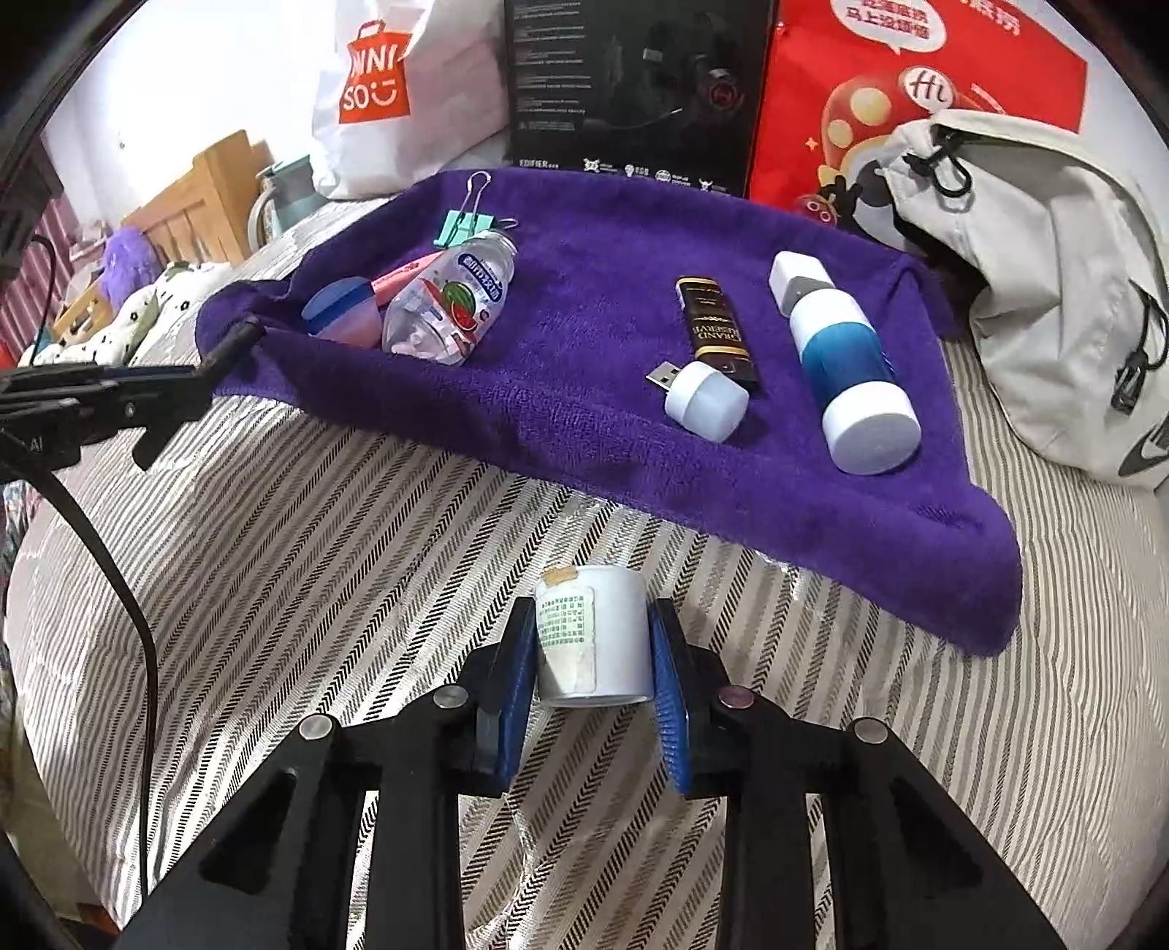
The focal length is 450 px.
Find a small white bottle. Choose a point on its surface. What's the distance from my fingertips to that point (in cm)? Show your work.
Where the fingertips would meet: at (597, 621), depth: about 12.9 cm
Small white bottle: at (594, 636), depth: about 9.8 cm
Ahead = object depth - fingertip depth = 9.8 - 12.9 = -3.1 cm
Right of the fingertips: about -0.1 cm
Down from the fingertips: about -0.5 cm
Total distance = sqrt(ahead^2 + right^2 + down^2) = sqrt((-3.1)^2 + (-0.1)^2 + (-0.5)^2) = 3.1 cm
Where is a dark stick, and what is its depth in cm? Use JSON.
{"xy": [717, 329], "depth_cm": 17.6}
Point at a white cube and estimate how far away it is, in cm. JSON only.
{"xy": [798, 282], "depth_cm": 18.4}
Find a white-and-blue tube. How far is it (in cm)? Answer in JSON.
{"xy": [848, 366], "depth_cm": 13.5}
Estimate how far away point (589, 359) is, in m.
0.181
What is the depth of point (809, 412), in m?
0.164
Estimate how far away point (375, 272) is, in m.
0.233
